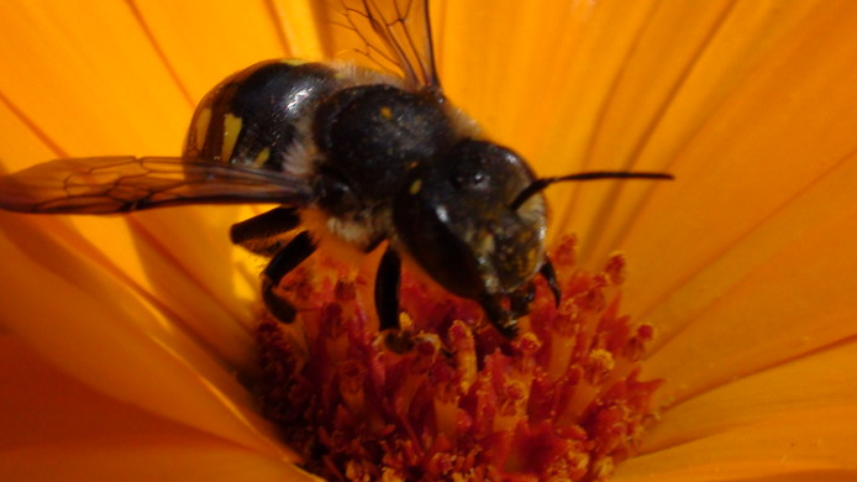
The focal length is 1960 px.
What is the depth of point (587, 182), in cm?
6.3
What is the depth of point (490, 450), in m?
0.054
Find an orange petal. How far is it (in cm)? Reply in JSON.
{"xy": [9, 69], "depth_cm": 5.1}
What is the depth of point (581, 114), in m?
0.064
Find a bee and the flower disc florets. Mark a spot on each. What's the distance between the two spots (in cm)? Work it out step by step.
Bee: pixel (347, 157), depth ~ 5.1 cm
Flower disc florets: pixel (456, 393), depth ~ 5.4 cm
Difference across the image ~ 0.7 cm
Depth difference = 5.4 - 5.1 = 0.3 cm
Distance = sqrt(difference across the image**2 + depth difference**2) = sqrt(0.7**2 + 0.3**2) = 0.8 cm
